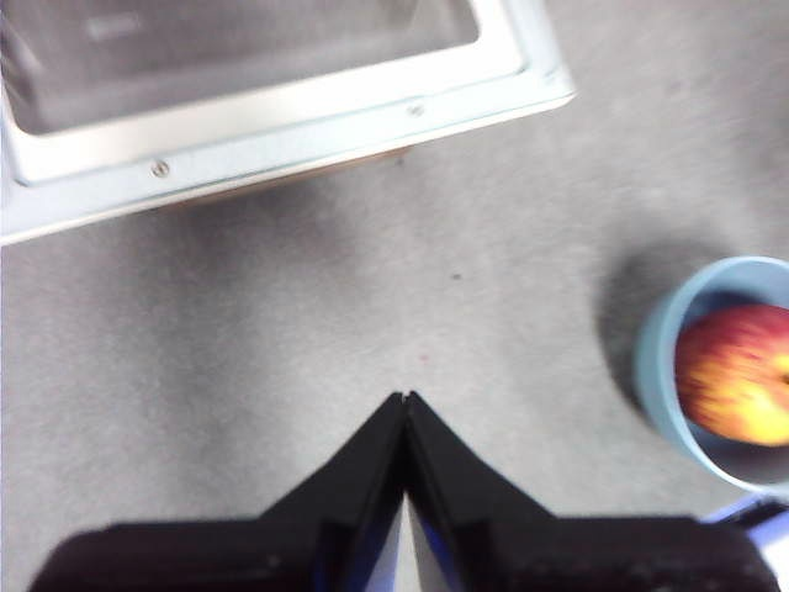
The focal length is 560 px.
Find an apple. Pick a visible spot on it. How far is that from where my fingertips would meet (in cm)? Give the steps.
Where the fingertips would meet: pixel (408, 431), depth ~ 12.3 cm
Apple: pixel (732, 354), depth ~ 27.1 cm
Ahead = object depth - fingertip depth = 27.1 - 12.3 = 14.8 cm
Right of the fingertips ~ 15.7 cm
Down from the fingertips ~ -0.2 cm
Distance = sqrt(ahead**2 + right**2 + down**2) = sqrt(14.8**2 + 15.7**2 + (-0.2)**2) = 21.6 cm
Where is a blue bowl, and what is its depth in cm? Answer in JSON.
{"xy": [737, 280], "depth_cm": 31.2}
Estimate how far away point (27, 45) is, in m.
0.287
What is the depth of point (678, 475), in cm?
33.0
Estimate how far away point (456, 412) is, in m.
0.308
